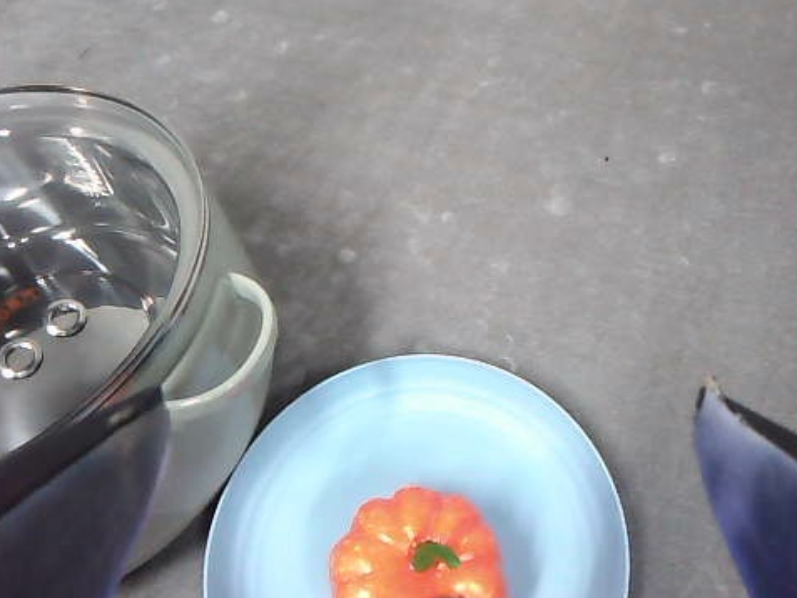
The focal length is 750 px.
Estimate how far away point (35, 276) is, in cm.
42.8
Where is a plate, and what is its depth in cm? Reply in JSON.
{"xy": [537, 446], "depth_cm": 39.6}
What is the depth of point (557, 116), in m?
0.560
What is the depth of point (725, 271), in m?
0.463
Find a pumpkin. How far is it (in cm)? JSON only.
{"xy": [416, 575], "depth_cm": 31.4}
